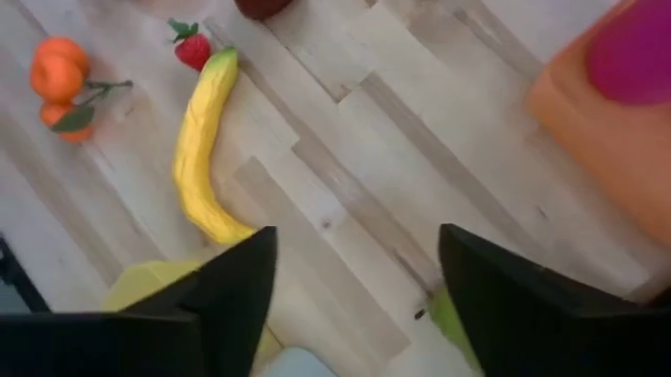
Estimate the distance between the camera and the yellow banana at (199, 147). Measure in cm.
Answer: 29.7
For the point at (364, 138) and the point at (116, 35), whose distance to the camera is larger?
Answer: point at (116, 35)
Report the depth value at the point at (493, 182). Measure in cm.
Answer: 27.8
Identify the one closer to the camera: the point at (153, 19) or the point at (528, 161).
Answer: point at (528, 161)
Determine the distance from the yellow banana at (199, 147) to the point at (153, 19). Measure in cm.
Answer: 15.5
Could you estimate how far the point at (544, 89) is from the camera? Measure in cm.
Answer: 26.8
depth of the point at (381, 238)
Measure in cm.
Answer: 29.5
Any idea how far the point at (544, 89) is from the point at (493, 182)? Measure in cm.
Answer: 8.3
